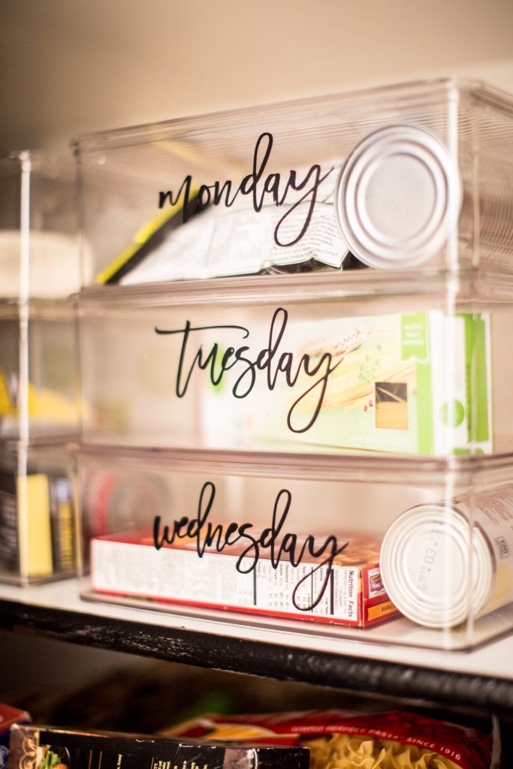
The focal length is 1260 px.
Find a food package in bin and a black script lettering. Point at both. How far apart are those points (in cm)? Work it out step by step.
Food package in bin: pixel (248, 575), depth ≈ 69.0 cm
Black script lettering: pixel (256, 542), depth ≈ 69.3 cm
Offset in the image plane ≈ 1.8 cm
Depth offset = 69.3 − 69.0 = 0.3 cm
Straight-line distance = √(offset in the image plane² + depth offset²) = √(1.8² + 0.3²) = 1.8 cm
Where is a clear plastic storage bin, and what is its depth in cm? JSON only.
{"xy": [300, 364], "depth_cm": 68.7}
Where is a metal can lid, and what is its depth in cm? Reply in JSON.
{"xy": [397, 196], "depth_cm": 64.4}
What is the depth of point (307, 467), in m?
0.679
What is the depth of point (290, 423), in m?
0.694
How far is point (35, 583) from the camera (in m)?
0.797
